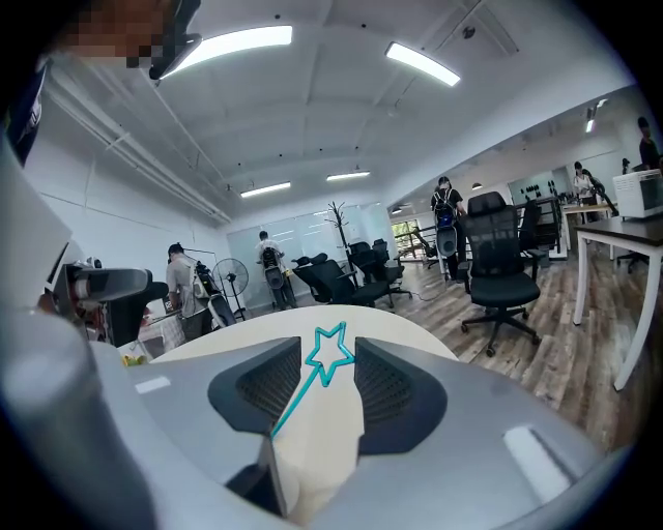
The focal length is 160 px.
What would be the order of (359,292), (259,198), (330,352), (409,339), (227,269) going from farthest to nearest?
(259,198) > (227,269) > (359,292) > (330,352) > (409,339)

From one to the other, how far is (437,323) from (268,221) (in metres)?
4.746

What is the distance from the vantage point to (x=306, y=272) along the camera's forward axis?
87.53 inches

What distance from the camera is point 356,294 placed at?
171.7 centimetres

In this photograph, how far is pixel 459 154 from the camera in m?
2.408

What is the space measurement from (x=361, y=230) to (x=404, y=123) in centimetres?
342.5

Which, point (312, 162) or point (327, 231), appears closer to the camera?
point (312, 162)

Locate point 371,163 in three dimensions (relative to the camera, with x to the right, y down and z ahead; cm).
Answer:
(133.5, -332.6, 463.8)

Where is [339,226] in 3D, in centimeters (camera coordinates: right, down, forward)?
(12.2, -56.3, 238.5)

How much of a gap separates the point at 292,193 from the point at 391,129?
3.391 m

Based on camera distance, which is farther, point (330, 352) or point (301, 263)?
point (301, 263)

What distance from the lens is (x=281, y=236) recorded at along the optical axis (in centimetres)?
461.8

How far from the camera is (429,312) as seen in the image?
1.699 metres

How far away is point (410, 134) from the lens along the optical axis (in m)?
3.306

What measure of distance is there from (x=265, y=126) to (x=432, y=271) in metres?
4.729

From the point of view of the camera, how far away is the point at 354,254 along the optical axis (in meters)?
2.136

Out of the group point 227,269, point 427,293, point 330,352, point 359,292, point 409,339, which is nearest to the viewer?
point 409,339

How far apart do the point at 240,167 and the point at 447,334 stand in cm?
510.8

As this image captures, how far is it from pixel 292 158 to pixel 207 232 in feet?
9.870

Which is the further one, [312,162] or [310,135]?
[312,162]

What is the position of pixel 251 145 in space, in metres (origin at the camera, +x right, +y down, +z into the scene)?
(-1.768, -2.589, 2.760)

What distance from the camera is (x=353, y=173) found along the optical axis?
3.797m

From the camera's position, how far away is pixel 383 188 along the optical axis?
5.223 m
